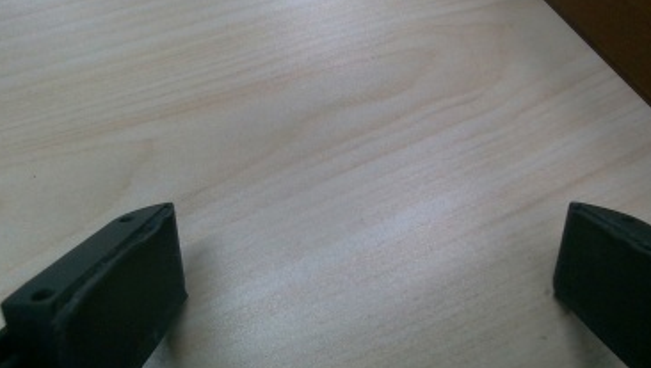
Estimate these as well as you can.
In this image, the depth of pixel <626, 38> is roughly 0.129 meters.
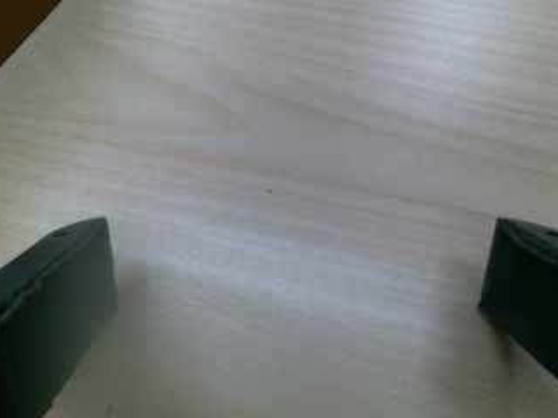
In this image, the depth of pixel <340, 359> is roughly 0.093 meters.
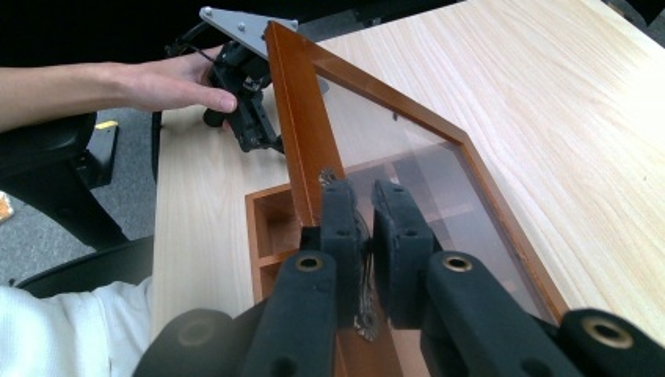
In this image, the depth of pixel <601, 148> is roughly 0.335 meters.
